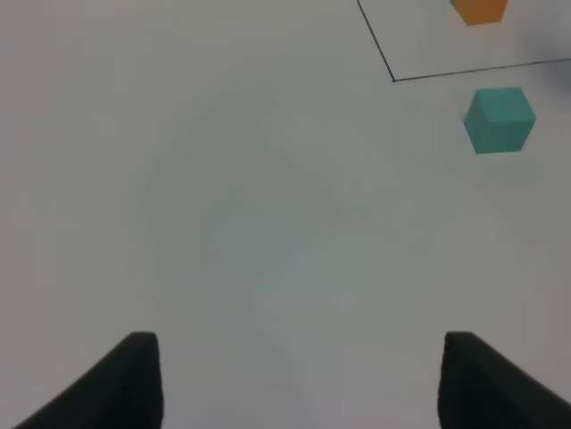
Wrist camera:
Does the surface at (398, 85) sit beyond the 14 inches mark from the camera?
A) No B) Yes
B
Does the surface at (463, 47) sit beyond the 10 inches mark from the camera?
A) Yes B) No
A
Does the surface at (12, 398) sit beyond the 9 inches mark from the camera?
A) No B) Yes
B
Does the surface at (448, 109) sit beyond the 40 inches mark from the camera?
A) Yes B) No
B
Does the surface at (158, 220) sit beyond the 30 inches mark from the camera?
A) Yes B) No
B
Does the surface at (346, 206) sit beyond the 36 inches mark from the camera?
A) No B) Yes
A
